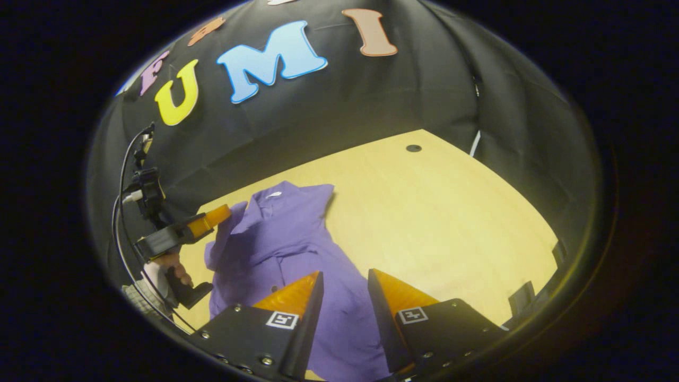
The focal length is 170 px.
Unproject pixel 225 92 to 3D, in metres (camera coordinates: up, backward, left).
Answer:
(0.415, -0.388, 0.409)

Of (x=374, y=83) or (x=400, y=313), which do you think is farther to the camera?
(x=374, y=83)

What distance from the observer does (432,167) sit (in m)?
0.429

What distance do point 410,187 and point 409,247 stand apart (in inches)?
7.23

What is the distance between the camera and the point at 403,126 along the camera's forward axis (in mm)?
604

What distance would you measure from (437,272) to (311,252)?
235 millimetres

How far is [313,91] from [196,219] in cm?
53.0

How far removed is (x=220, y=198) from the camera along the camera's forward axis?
66.2cm

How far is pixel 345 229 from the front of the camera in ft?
1.147

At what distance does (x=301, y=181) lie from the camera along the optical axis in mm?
556

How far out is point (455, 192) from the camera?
0.333 meters

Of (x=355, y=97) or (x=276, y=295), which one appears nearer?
(x=276, y=295)

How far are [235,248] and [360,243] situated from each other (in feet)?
1.027

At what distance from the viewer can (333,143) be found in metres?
0.618

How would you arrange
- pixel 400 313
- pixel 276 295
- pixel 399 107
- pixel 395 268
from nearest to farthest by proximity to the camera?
pixel 400 313, pixel 276 295, pixel 395 268, pixel 399 107

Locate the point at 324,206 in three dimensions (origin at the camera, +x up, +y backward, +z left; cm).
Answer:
(-2.8, -39.0, 3.6)

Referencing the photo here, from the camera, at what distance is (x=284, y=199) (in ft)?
1.595

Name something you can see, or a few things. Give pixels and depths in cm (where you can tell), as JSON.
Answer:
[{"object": "garment", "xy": [281, 239], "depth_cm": 34.6}, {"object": "cable", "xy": [121, 201]}]
